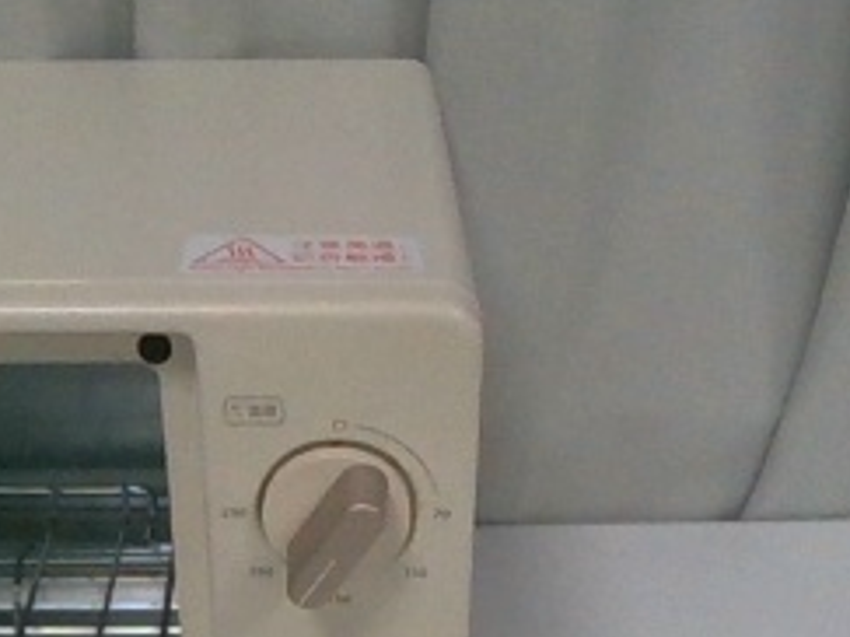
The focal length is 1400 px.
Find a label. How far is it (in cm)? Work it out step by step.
Position in the image: (225, 250)
Endpoints: (183, 255), (418, 255)
Span in the image = 418 - 183 = 235 px
Actual span ~ 5.4 cm
Depth = focal length * actual span / span in the image = 1400 * 5.4 / 235 = 32.2 cm
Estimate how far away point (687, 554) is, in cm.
57.6
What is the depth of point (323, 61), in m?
0.468
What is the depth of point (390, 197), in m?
0.354
